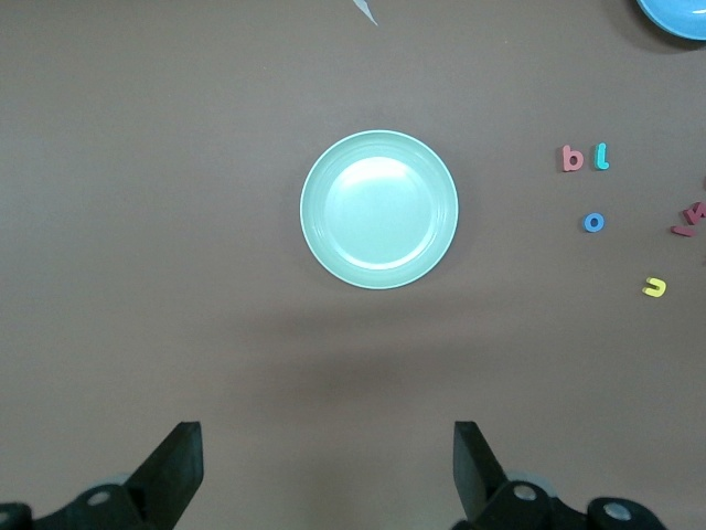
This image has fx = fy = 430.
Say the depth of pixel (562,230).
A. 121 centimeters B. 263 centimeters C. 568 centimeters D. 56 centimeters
D. 56 centimeters
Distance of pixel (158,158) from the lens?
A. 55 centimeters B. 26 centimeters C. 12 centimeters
A. 55 centimeters
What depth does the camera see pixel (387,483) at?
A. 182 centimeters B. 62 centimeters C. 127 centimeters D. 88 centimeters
B. 62 centimeters
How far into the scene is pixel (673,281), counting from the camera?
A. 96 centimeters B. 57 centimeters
B. 57 centimeters
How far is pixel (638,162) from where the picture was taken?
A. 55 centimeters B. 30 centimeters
A. 55 centimeters
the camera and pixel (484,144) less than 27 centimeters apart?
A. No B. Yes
A. No
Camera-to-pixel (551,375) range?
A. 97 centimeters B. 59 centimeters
B. 59 centimeters
